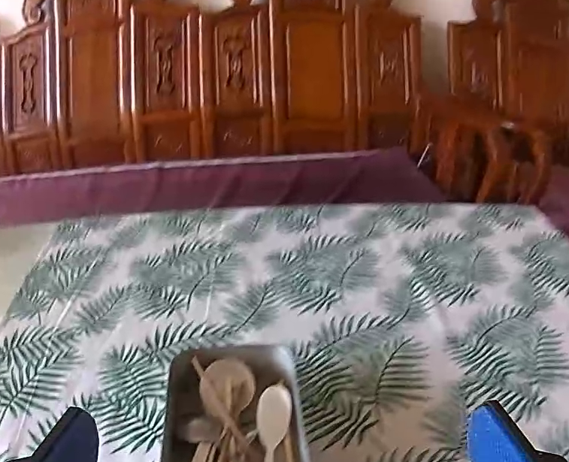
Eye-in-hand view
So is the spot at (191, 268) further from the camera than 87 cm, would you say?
no
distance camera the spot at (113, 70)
I'd estimate 136.3 cm.
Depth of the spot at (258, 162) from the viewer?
The spot at (258, 162) sits about 137.2 cm away.
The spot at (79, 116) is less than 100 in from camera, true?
yes
